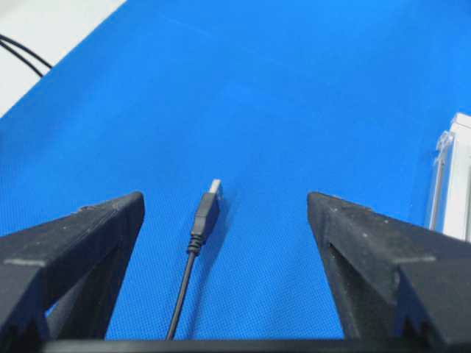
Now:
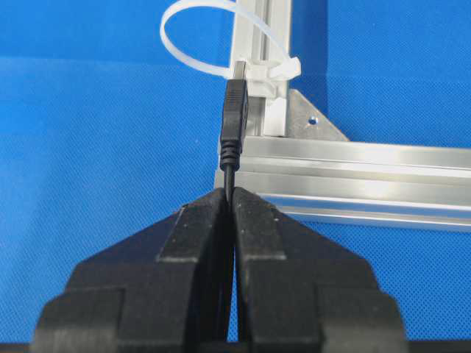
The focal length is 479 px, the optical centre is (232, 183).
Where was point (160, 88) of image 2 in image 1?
out of view
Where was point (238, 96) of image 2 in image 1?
moved
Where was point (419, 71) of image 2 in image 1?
out of view
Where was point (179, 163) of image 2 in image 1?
out of view
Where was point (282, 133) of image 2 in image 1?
out of view
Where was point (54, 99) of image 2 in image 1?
out of view
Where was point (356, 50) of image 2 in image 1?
out of view
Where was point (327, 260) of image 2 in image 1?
on the gripper
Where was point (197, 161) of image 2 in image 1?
out of view
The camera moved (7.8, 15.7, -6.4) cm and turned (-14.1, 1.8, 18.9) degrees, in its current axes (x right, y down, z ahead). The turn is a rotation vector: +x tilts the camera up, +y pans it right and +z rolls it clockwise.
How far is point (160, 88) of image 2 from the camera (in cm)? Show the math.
Same point in image 1: out of view, so can't triangulate
Depth by eye ~ 25.9 cm
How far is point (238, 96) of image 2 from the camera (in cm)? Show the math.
Same point in image 1: it moved, so can't triangulate
Depth by eye ~ 16.7 cm
